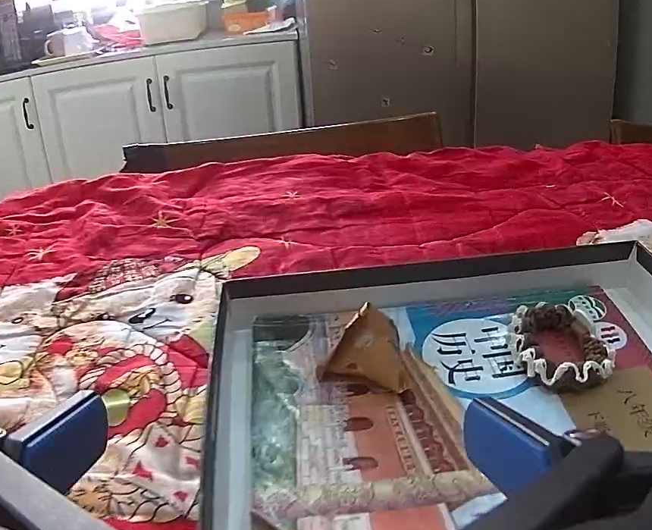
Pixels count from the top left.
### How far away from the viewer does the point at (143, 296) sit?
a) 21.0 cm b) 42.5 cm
b)

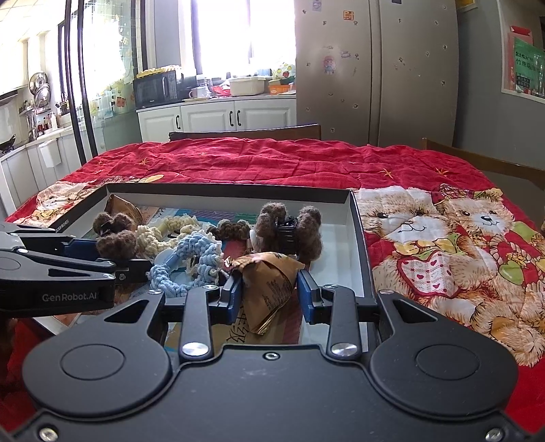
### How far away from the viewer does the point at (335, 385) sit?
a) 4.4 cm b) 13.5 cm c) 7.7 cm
a)

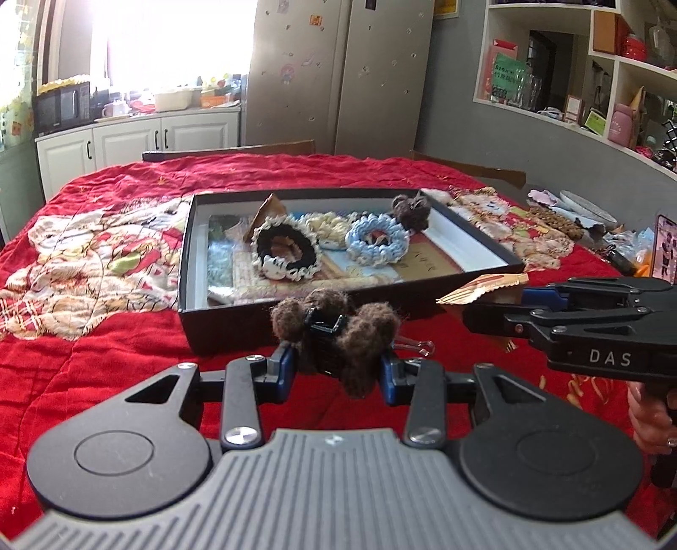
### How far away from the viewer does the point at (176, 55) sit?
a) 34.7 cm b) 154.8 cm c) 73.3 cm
b)

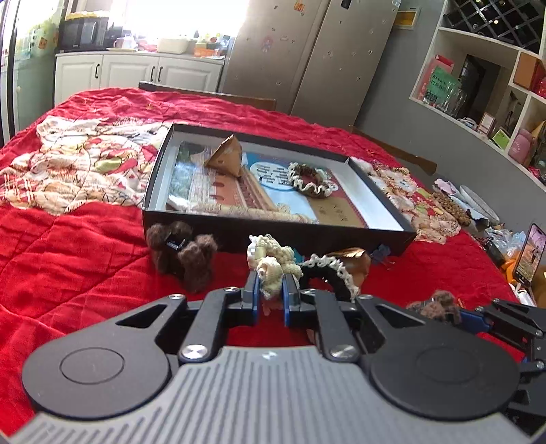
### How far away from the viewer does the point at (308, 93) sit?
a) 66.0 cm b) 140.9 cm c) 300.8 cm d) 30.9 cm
b)

